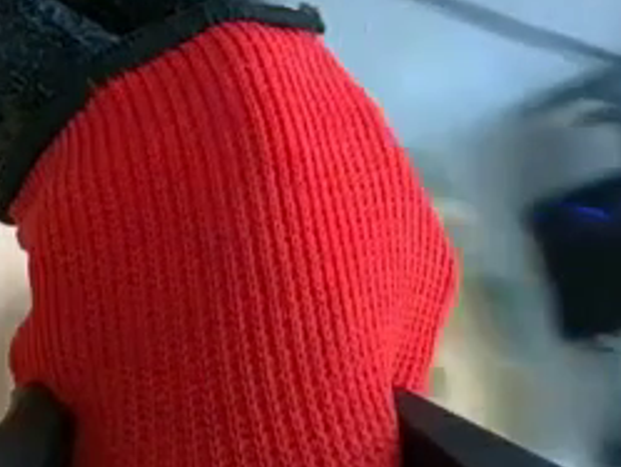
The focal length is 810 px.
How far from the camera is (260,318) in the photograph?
88 millimetres

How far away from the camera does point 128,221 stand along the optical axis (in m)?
0.092

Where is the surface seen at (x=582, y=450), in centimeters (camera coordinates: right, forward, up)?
(92.6, 297.8, -75.8)

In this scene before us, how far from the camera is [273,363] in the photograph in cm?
8.6

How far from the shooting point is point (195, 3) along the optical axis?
114 mm

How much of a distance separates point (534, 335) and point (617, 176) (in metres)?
0.602

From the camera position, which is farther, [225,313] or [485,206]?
[485,206]

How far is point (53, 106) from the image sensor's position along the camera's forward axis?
0.323 ft

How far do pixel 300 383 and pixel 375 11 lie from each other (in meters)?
2.637

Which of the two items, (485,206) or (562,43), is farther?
(562,43)

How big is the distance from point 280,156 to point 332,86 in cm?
1.7

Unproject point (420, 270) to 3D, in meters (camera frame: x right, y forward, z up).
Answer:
(0.013, 0.108, -0.005)

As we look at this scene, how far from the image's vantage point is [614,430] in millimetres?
3238

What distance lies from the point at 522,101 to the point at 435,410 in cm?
337.6

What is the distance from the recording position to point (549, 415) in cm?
285.9

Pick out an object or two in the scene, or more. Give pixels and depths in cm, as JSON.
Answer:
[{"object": "red-and-black glove", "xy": [205, 270], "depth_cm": 8.9}]

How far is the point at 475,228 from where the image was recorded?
109.56 inches

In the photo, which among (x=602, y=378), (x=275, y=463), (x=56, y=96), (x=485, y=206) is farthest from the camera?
(x=602, y=378)
